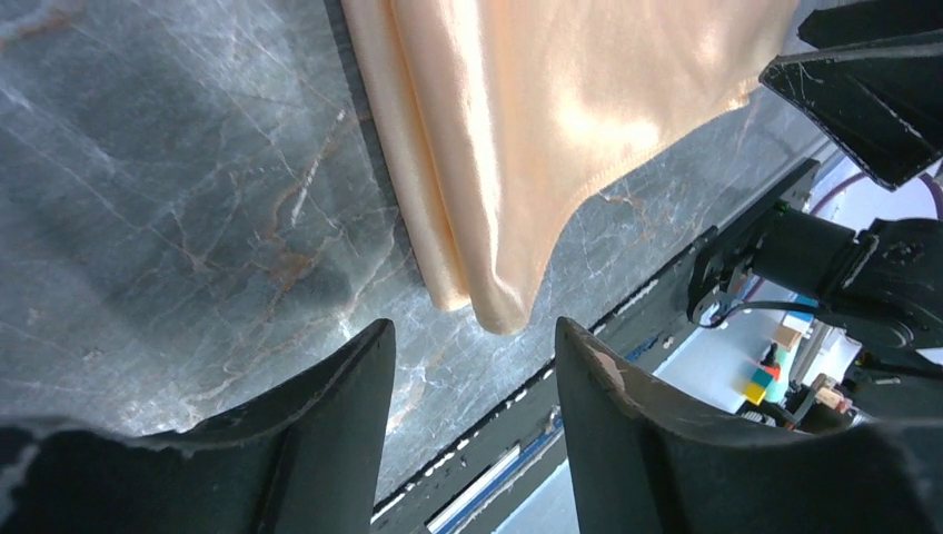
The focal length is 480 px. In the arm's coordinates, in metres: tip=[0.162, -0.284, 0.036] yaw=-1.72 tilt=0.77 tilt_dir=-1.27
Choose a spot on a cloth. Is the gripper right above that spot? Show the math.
Cloth: at (532, 94)
Where the gripper would land: (415, 285)
Gap right in the picture ~ 0.050 m
Gap up in the picture ~ 0.058 m
Picture right, in the arm's axes = (cos(yaw), sin(yaw)) = (cos(-1.72), sin(-1.72)) = (-0.149, -0.989)
Picture up, in the arm's axes = (-sin(yaw), cos(yaw)) = (0.989, -0.149)
Move = gap right * picture right + gap up * picture up = 0.050 * (-0.149, -0.989) + 0.058 * (0.989, -0.149) = (0.050, -0.058) m
Goal = tip + move = (0.162, -0.284) + (0.050, -0.058) = (0.212, -0.342) m
Distance to move = sqrt(0.050**2 + (-0.058)**2) = 0.077 m
Lined up (within 0.02 m)? 0.077 >= 0.02, so no
